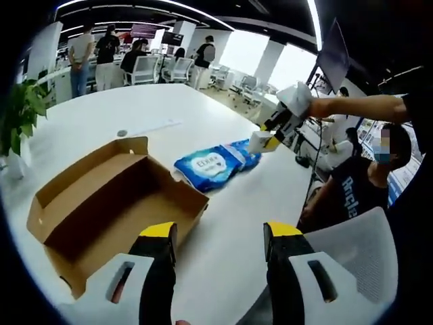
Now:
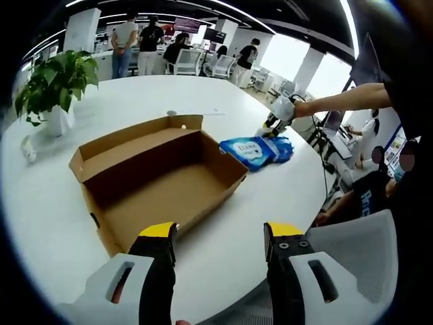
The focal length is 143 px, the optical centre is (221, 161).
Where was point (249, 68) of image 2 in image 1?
[207, 67]
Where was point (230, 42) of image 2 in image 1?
[188, 44]
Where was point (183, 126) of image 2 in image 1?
[131, 151]
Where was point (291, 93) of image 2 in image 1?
[253, 87]
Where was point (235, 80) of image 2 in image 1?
[195, 81]
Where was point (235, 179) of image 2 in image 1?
[198, 209]
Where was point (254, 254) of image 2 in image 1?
[236, 282]
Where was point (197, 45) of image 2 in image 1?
[155, 50]
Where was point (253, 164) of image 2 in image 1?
[217, 182]
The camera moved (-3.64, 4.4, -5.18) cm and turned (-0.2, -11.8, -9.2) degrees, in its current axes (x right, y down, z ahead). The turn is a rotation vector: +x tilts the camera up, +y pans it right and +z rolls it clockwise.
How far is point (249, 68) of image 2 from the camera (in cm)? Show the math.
Match in image 1: (207, 67)
Lens distortion: too large to triangulate
Estimated depth ≈ 294.6 cm
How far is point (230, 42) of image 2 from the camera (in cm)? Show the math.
Match in image 1: (188, 44)
Lens distortion: too large to triangulate
Estimated depth ≈ 470.5 cm
